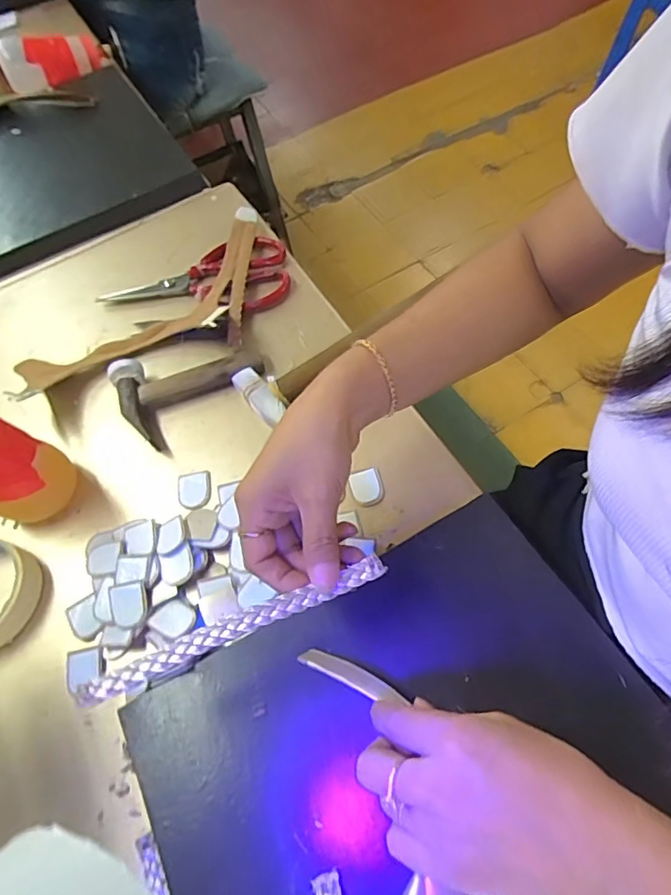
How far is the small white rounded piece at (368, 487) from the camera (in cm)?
43.4
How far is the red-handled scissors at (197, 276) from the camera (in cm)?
54.4
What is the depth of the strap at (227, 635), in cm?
28.9
